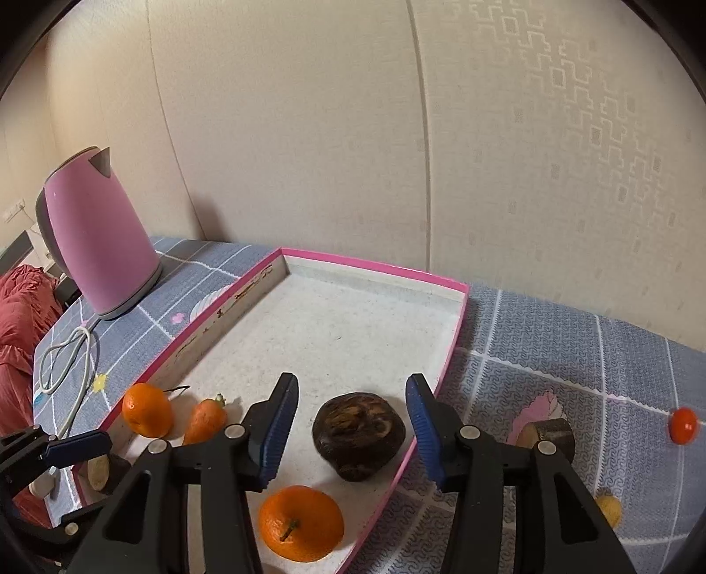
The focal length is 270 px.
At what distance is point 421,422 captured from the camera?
0.09 m

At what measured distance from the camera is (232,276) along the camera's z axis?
0.30m

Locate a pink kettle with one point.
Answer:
(99, 234)

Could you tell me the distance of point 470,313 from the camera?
0.20 m

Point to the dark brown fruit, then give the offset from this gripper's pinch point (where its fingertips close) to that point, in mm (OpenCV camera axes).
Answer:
[358, 435], offset (3, 25, -9)

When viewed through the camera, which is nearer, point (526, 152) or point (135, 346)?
point (526, 152)

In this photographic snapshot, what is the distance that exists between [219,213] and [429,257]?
0.31 metres

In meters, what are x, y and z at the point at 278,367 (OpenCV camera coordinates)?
(-0.052, 0.043, 0.188)

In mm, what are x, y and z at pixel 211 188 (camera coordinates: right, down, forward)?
(-205, -175, 334)

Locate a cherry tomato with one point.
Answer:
[683, 425]

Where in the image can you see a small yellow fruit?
[609,510]

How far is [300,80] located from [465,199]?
18.5cm

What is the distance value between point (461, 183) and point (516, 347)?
13.3 cm

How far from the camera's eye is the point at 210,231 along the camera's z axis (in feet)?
1.33

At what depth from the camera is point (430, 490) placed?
4.50 inches

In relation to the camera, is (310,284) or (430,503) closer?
(430,503)

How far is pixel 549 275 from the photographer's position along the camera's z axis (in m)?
0.19

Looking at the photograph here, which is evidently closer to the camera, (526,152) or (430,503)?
(430,503)

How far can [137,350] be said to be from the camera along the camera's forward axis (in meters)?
0.23

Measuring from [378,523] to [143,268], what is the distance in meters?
0.40

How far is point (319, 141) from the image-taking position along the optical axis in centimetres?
22.0
